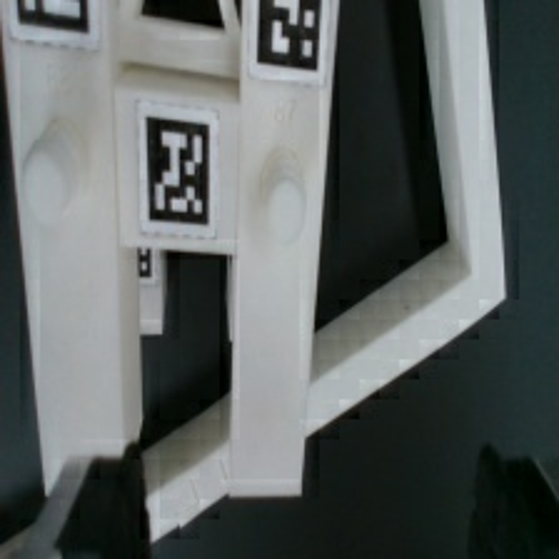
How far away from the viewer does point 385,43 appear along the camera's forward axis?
0.747ft

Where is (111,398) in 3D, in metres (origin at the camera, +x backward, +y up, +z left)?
(-0.148, -0.026, 0.064)

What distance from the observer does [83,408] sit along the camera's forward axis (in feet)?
0.482

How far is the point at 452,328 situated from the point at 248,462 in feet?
0.485

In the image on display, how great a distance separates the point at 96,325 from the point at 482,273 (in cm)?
21.0

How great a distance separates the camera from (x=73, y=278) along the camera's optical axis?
13.5cm

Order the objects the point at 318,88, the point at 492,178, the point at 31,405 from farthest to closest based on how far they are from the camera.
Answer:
the point at 31,405
the point at 492,178
the point at 318,88

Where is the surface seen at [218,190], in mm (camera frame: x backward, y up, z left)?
(-134, 16, 22)

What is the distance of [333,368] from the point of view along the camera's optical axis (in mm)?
241

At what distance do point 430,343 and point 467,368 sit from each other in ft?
0.212

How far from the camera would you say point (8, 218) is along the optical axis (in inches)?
8.88

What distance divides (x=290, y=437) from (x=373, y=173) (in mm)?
125

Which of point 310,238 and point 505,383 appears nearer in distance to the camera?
point 310,238

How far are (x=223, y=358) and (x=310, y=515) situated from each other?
10.4cm

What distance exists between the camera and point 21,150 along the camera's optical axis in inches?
4.88

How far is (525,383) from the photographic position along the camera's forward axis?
29.9cm

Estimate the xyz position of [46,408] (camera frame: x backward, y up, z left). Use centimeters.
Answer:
(-14.5, -2.7, 8.7)

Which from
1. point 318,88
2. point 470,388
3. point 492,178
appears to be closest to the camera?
point 318,88

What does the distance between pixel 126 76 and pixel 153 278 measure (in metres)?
0.097

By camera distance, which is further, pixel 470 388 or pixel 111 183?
pixel 470 388

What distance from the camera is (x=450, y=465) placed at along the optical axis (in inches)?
12.19

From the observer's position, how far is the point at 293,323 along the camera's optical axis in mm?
147

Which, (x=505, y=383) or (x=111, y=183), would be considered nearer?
(x=111, y=183)
